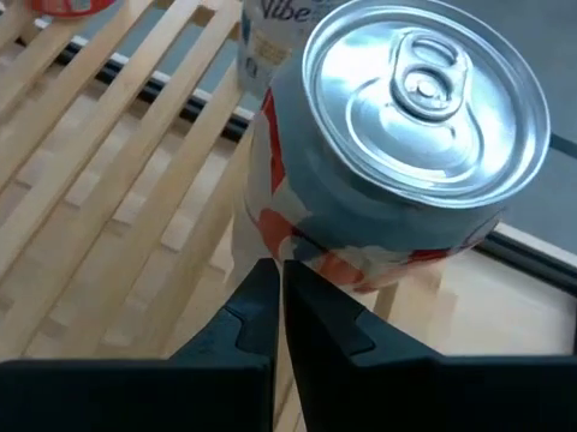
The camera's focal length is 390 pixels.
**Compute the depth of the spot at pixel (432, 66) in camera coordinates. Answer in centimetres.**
The camera sees the spot at pixel (432, 66) at a depth of 9.5 cm.

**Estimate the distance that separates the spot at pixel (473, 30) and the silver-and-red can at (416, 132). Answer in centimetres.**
The distance separating the spot at pixel (473, 30) and the silver-and-red can at (416, 132) is roughly 3.9 cm.

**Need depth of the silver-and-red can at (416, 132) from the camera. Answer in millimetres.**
Measured from the camera, the silver-and-red can at (416, 132) is 89 mm away.

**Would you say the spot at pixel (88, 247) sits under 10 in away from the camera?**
Yep.

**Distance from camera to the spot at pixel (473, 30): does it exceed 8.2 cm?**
Yep.

